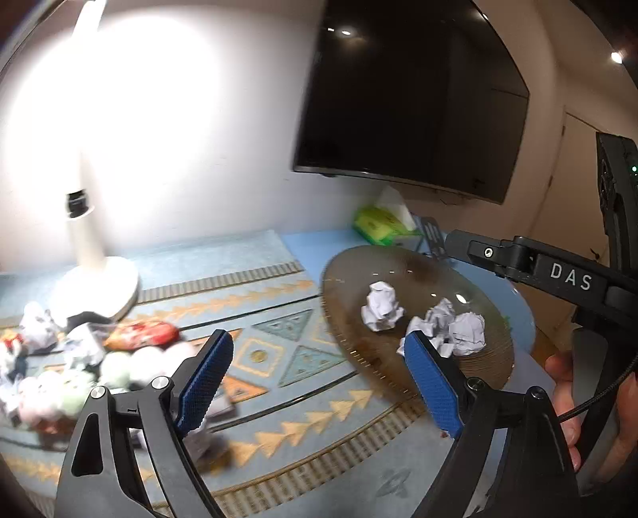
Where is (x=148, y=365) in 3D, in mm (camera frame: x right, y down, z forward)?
(-156, 93, 175)

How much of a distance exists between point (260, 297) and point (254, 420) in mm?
170

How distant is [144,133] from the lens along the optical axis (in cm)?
25.0

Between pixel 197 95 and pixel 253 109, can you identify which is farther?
pixel 253 109

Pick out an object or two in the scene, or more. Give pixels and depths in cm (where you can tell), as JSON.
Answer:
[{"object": "brown ribbed plate", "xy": [490, 358], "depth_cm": 22.2}, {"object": "dark wall screen", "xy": [406, 99], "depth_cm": 31.3}, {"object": "green tissue box", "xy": [379, 224], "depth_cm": 49.5}, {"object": "patterned blue mat", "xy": [278, 318], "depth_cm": 30.1}, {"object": "white lamp", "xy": [93, 274]}]

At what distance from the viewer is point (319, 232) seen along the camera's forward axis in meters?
0.522

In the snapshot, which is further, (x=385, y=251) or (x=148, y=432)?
(x=385, y=251)

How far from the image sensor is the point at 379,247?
35.8 cm

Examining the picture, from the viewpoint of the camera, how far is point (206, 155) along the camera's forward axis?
0.323 metres

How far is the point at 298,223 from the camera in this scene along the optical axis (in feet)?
1.601

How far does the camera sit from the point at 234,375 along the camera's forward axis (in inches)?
8.74

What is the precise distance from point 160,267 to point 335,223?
0.368 meters

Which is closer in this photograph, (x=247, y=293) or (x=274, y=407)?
(x=274, y=407)

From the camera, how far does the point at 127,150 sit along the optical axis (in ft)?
0.813

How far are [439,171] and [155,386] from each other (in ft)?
1.844

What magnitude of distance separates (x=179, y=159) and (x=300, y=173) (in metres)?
0.219

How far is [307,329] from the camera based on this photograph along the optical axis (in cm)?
29.7

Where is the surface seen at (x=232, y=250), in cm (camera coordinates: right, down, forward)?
(-14.3, -2.7, 40.1)
